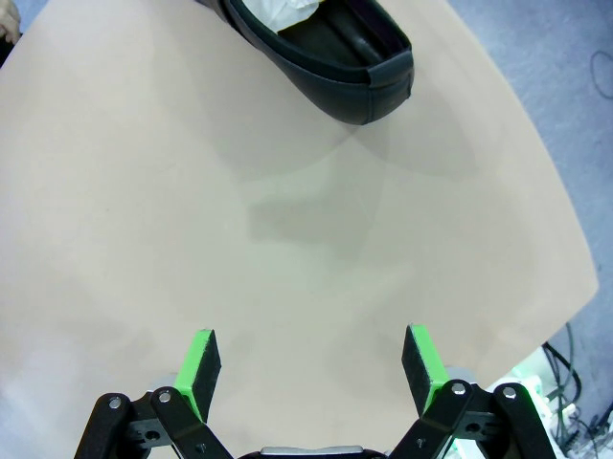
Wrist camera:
**Question:** How far away does the point at (x=396, y=229) sit from the point where this was shot (millimeters)? Tell me briefly.
**Answer:** The distance from the camera to the point at (x=396, y=229) is 265 mm.

**Question:** Compute the depth of the point at (x=559, y=21) in camera coordinates. Report lengths in millimeters. Tell me briefly.
**Answer:** The z-distance from the camera to the point at (x=559, y=21) is 908 mm.

**Question:** The point at (x=132, y=106) is how far from the camera (millimeters)? Tell me briefly.
**Answer:** The point at (x=132, y=106) sits 243 mm from the camera.

**Question:** In this picture, how far from the camera is the point at (x=418, y=229) (millimeters)? Tell me briefly.
**Answer:** From the lens, the point at (x=418, y=229) is about 265 mm away.

**Question:** How far is it from the point at (x=132, y=106) over to the point at (x=35, y=252) (millimeters)? Tell me briefly.
**Answer:** Measured point to point, the point at (x=132, y=106) and the point at (x=35, y=252) are 186 mm apart.

**Question:** From the camera, how far is the point at (x=35, y=252) (millimeters)? Tell me briefly.
**Answer:** The point at (x=35, y=252) appears at a camera distance of 278 mm.

**Question:** How much distance separates the camera from the point at (x=206, y=309) (millimeters)? Tell me briefly.
**Answer:** The camera is separated from the point at (x=206, y=309) by 286 mm.

